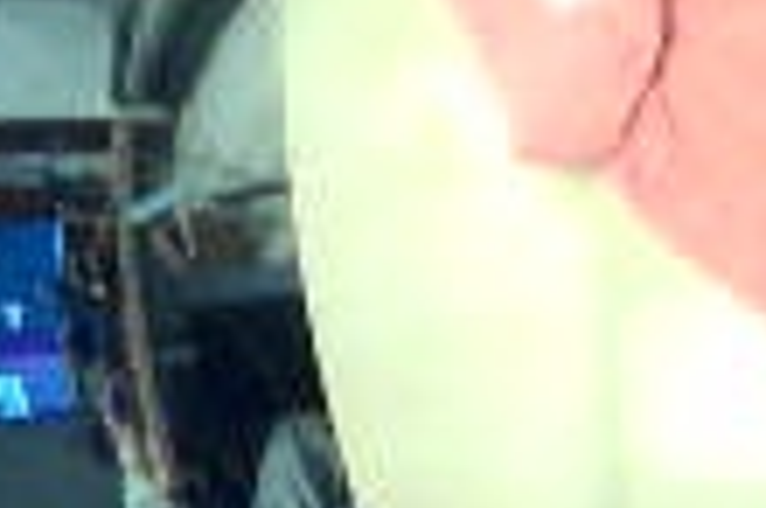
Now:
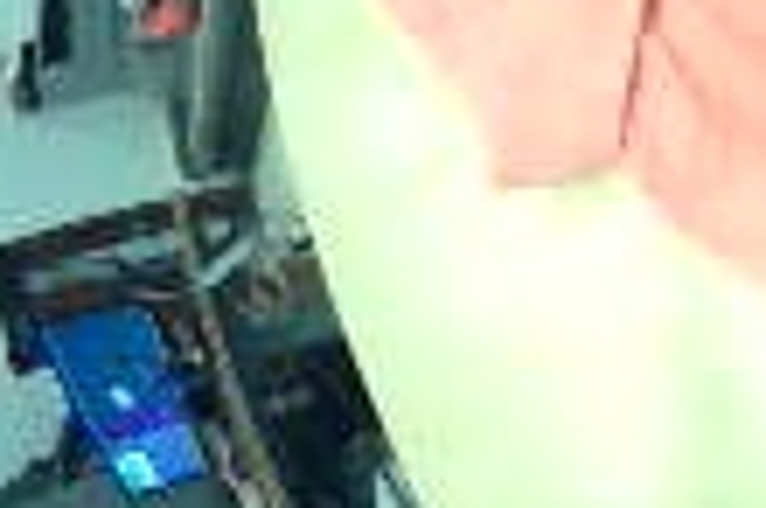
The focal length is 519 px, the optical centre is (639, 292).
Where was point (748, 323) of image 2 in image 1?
[684, 307]
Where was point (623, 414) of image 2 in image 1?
[571, 370]
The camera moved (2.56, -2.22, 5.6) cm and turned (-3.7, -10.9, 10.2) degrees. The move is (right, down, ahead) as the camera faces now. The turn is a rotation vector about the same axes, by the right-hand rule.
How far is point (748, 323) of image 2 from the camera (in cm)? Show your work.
In image 1: (684, 307)
Lens distortion: small
Corrected for the turn = (684, 307) rotated by (3.7, 10.9, -10.2) degrees = (785, 256)
Shift in y = 256 - 323 = -67 px
Pixels from centre = 256 - 292 = -36 px
Depth = (focal length * move down - pixels from centre * move ahead) / shift = (519 * (-2.22) - (-36) * 5.6) / (-67) = (-1152.18 - (-201.6)) / (-67) = -950.58 / (-67) = 14.2 cm
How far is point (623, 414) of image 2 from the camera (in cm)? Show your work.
In image 1: (571, 370)
Lens distortion: small
Corrected for the turn = (571, 370) rotated by (3.7, 10.9, -10.2) degrees = (682, 338)
Shift in y = 338 - 414 = -76 px
Pixels from centre = 338 - 292 = 46 px
Depth = (focal length * move down - pixels from centre * move ahead) / shift = (519 * (-2.22) - 46 * 5.6) / (-76) = (-1152.18 - 257.6) / (-76) = -1409.78 / (-76) = 18.5 cm
